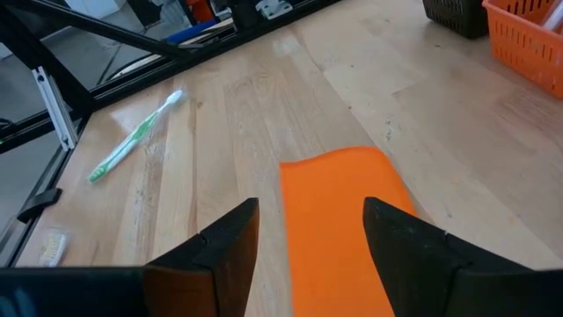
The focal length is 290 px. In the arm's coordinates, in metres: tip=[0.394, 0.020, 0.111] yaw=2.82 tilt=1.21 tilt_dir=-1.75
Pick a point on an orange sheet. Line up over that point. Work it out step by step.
Orange sheet: pixel (329, 181)
Spot straight below the gripper: (360, 307)
Error right in the image ≈ -0.006 m
Error up in the image ≈ 0.104 m
Image right, in the arm's axes = (cos(yaw), sin(yaw)) = (cos(2.82), sin(2.82)) = (-0.949, 0.316)
Image up, in the arm's axes = (-sin(yaw), cos(yaw)) = (-0.316, -0.949)
Move = error right × image right + error up × image up = -0.006 × (-0.949, 0.316) + 0.104 × (-0.316, -0.949) = (-0.027, -0.101) m
New position = tip + move = (0.394, 0.020) + (-0.027, -0.101) = (0.367, -0.081) m
Length of the move = √((-0.027)² + (-0.101)²) = 0.105 m
Already lined up (within 0.02 m)? 0.105 ≥ 0.02, so no
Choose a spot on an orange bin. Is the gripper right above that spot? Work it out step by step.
Orange bin: pixel (526, 47)
Spot straight below the gripper: (360, 307)
Error right in the image ≈ 0.179 m
Error up in the image ≈ 0.170 m
Image right, in the arm's axes = (cos(yaw), sin(yaw)) = (cos(2.82), sin(2.82)) = (-0.949, 0.316)
Image up, in the arm's axes = (-sin(yaw), cos(yaw)) = (-0.316, -0.949)
Move = error right × image right + error up × image up = 0.179 × (-0.949, 0.316) + 0.170 × (-0.316, -0.949) = (-0.224, -0.105) m
New position = tip + move = (0.394, 0.020) + (-0.224, -0.105) = (0.170, -0.085) m
Length of the move = √((-0.224)² + (-0.105)²) = 0.247 m
Lined up (within 0.02 m)? 0.247 ≥ 0.02, so no
